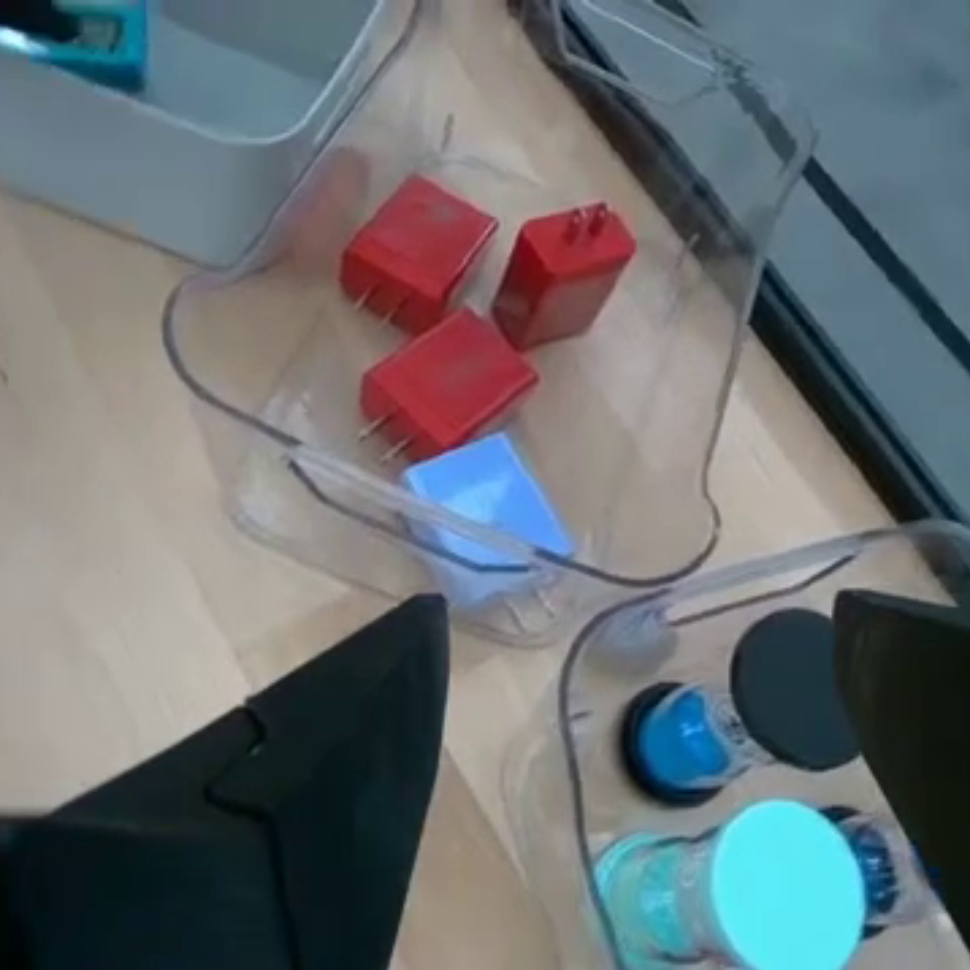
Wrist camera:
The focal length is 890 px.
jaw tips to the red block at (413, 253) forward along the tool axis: 28.1 cm
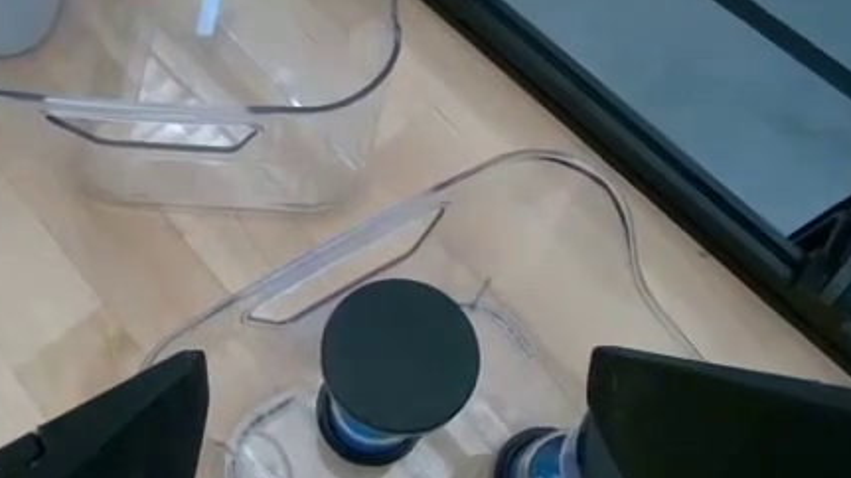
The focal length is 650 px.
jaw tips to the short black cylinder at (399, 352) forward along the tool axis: 7.1 cm
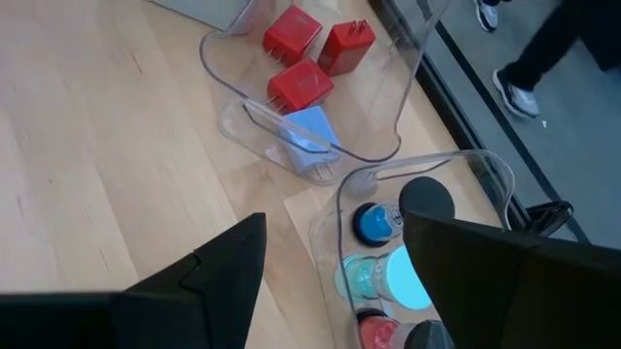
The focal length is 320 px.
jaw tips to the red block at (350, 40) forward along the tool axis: 26.6 cm
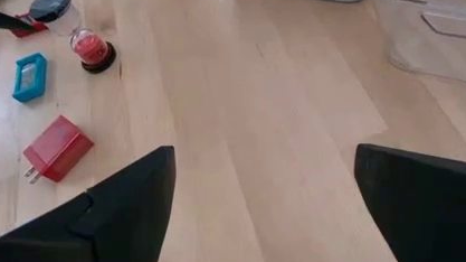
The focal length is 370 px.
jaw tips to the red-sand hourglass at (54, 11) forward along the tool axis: 28.8 cm
